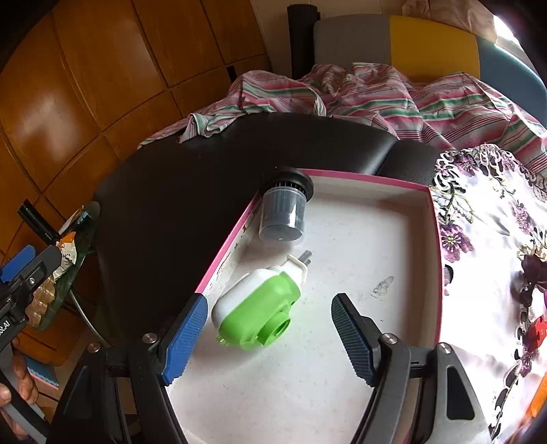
[INFO] farther from lens, the point at (x=294, y=398) or the point at (x=99, y=168): The point at (x=99, y=168).
[INFO] farther from lens, the point at (x=222, y=305) or the point at (x=326, y=201): The point at (x=326, y=201).
[INFO] farther from lens, the point at (x=142, y=331) or the point at (x=277, y=75): The point at (x=277, y=75).
[INFO] the point at (x=403, y=323) depth estimate: 131 mm.
[INFO] 3D distance between the point at (x=222, y=305) and the point at (x=403, y=323): 138 mm.
